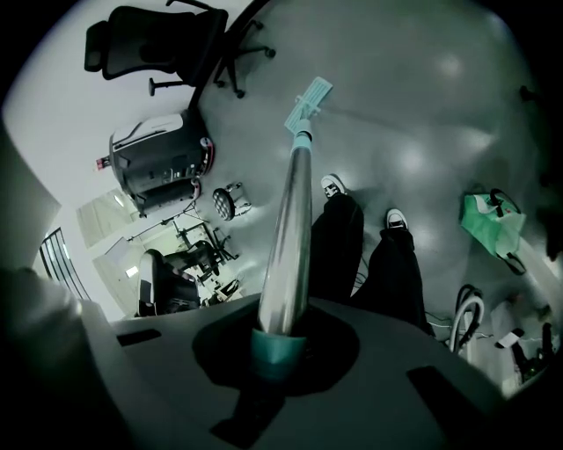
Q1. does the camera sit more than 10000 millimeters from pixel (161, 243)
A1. No

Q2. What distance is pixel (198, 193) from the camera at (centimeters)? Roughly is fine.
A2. 196 centimeters

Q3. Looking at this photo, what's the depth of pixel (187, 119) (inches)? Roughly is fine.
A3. 42 inches

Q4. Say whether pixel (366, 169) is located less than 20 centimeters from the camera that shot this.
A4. No

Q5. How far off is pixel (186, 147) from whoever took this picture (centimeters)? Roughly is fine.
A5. 108 centimeters

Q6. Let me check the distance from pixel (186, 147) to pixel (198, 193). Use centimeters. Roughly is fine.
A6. 101 centimeters

